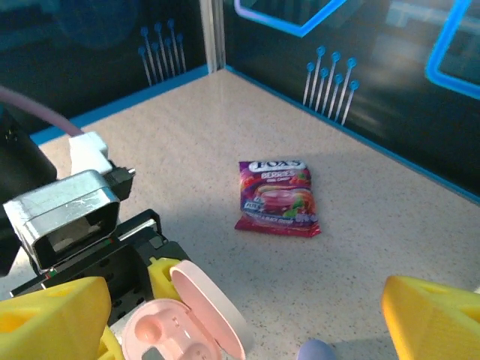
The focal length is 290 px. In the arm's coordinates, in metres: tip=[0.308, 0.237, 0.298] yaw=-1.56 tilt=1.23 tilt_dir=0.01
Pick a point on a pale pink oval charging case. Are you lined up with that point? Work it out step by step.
Pale pink oval charging case: pixel (190, 330)
Going straight down, the gripper lands at: (245, 346)
Offset right in the picture ≈ -0.030 m
Offset up in the picture ≈ 0.013 m
Picture right, in the arm's axes = (cos(yaw), sin(yaw)) = (cos(-1.56), sin(-1.56)) = (0.011, -1.000)
Picture up, in the arm's axes = (-sin(yaw), cos(yaw)) = (1.000, 0.011)
Move = offset right · picture right + offset up · picture up = -0.030 · (0.011, -1.000) + 0.013 · (1.000, 0.011) = (0.013, 0.030) m
Target = tip + move = (0.308, 0.237) + (0.013, 0.030) = (0.321, 0.267) m
Distance to move = √(0.013² + 0.030²) = 0.033 m
Lined up (within 0.02 m)? 0.033 ≥ 0.02, so no
